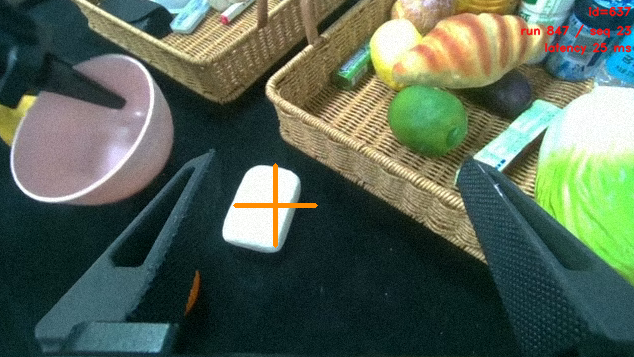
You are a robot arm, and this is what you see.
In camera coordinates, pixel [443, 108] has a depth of 29.3 cm.
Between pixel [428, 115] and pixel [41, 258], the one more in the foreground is pixel [428, 115].
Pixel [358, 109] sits 39.6 cm from the camera.
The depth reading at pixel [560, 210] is 23.8 cm.
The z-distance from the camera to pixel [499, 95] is 33.6 cm.
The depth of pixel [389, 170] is 27.5 cm.
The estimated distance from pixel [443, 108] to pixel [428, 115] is 1.4 cm.
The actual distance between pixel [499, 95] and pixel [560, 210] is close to 14.5 cm.
